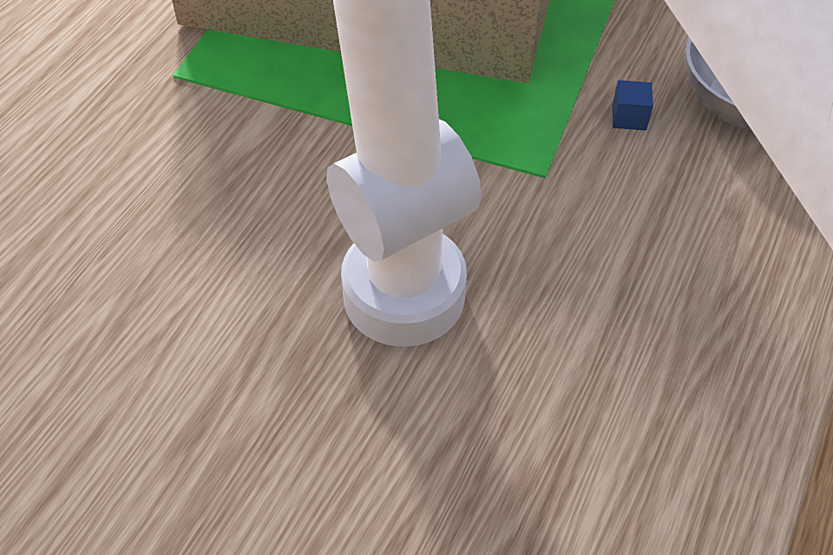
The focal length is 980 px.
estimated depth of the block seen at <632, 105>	74.0 cm
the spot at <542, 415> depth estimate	61.1 cm
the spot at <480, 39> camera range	76.2 cm
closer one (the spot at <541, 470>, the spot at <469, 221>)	the spot at <541, 470>
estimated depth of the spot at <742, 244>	69.4 cm
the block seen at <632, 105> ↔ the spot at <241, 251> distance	31.1 cm
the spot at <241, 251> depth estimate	68.7 cm
